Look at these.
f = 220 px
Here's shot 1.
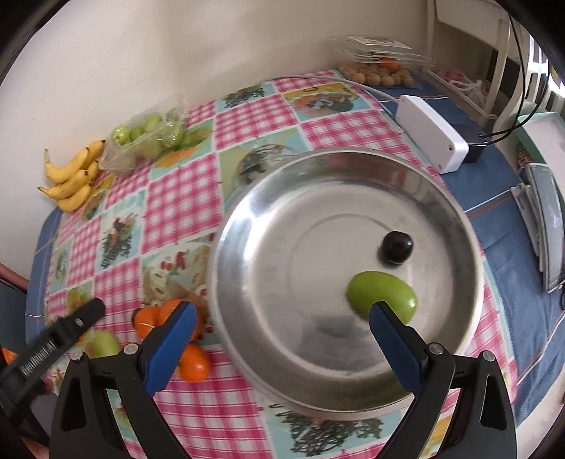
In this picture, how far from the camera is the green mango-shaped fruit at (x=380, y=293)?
5 in.
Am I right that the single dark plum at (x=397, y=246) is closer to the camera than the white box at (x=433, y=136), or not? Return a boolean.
True
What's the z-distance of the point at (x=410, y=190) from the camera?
7 in.
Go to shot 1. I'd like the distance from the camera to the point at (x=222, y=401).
6 in.
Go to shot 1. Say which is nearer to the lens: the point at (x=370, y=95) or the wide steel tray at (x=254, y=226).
The wide steel tray at (x=254, y=226).
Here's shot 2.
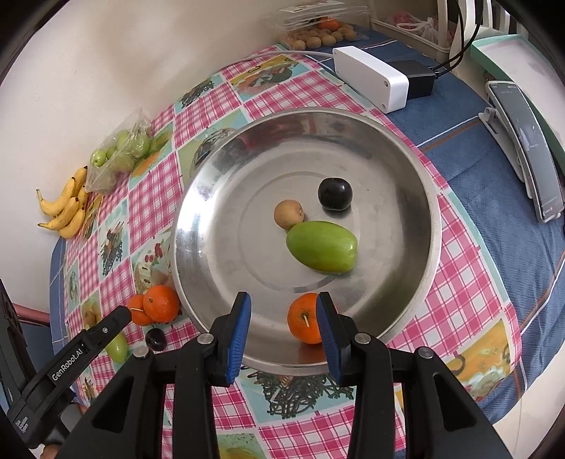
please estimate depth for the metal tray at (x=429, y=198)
5 in.
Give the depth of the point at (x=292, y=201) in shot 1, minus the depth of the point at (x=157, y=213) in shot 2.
-2 in.
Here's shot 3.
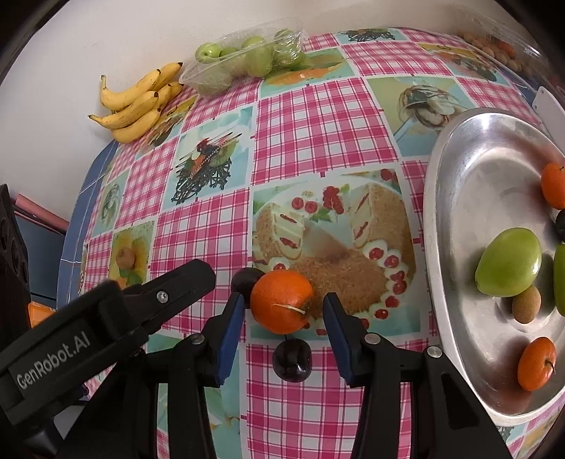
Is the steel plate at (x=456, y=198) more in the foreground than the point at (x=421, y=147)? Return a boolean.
True
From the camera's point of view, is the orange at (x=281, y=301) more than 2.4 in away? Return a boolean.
True
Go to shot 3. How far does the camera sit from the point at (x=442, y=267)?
4 in.
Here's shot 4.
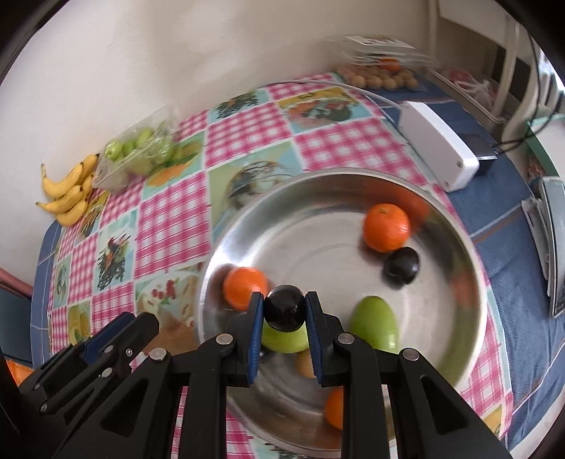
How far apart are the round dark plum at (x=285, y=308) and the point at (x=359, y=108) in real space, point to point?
12 in.
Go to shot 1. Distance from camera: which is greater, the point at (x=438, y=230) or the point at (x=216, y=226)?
The point at (x=216, y=226).
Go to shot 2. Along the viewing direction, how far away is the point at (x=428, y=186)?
5 in.
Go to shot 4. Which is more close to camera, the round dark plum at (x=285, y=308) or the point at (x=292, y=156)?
The round dark plum at (x=285, y=308).
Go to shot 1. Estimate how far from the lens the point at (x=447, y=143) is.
6 in.
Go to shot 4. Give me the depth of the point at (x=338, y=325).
4 in.
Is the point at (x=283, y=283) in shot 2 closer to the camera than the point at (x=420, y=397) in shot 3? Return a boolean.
False
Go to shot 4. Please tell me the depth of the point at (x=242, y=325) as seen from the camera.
4 in.
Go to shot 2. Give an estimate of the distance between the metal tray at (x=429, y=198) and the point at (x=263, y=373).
7 in.
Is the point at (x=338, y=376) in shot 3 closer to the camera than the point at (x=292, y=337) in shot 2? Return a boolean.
True
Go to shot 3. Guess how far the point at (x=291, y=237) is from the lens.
6 in.
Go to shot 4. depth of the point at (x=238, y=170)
10 in.
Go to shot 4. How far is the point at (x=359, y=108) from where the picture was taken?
10 in.
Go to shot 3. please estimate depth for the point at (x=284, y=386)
5 in.
